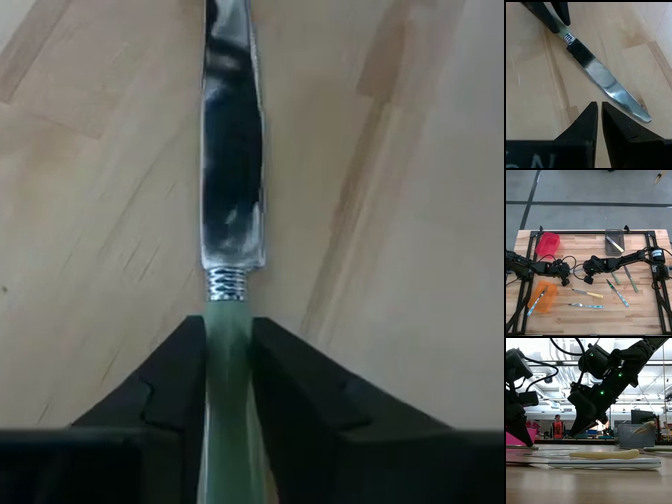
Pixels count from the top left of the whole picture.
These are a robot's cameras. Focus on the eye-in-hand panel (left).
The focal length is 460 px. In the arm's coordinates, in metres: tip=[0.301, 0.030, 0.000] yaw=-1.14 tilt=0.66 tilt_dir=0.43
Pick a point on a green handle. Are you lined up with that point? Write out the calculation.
Green handle: pixel (227, 349)
Where the gripper would land, going straight down: (229, 335)
Gap right in the picture ≈ 0.000 m
Gap up in the picture ≈ -0.003 m
Picture right, in the arm's axes = (cos(yaw), sin(yaw)) = (cos(-1.14), sin(-1.14)) = (0.418, -0.909)
Picture up, in the arm's axes = (-sin(yaw), cos(yaw)) = (0.909, 0.418)
Move = gap right × picture right + gap up × picture up = 0.000 × (0.418, -0.909) + (-0.003) × (0.909, 0.418) = (-0.003, -0.001) m
New position = tip + move = (0.301, 0.030) + (-0.003, -0.001) = (0.298, 0.029) m
Distance to move = √((-0.003)² + (-0.001)²) = 0.003 m
Lined up (within 0.02 m)? 0.003 < 0.02, so yes
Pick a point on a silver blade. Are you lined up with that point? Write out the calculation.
Silver blade: pixel (234, 210)
Where the gripper would land, going straight down: (229, 335)
Gap right in the picture ≈ 0.003 m
Gap up in the picture ≈ 0.032 m
Picture right, in the arm's axes = (cos(yaw), sin(yaw)) = (cos(-1.14), sin(-1.14)) = (0.418, -0.909)
Picture up, in the arm's axes = (-sin(yaw), cos(yaw)) = (0.909, 0.418)
Move = gap right × picture right + gap up × picture up = 0.003 × (0.418, -0.909) + 0.032 × (0.909, 0.418) = (0.030, 0.011) m
New position = tip + move = (0.301, 0.030) + (0.030, 0.011) = (0.331, 0.041) m
Distance to move = √(0.030² + 0.011²) = 0.032 m
Lined up (within 0.02 m)? 0.032 ≥ 0.02, so no
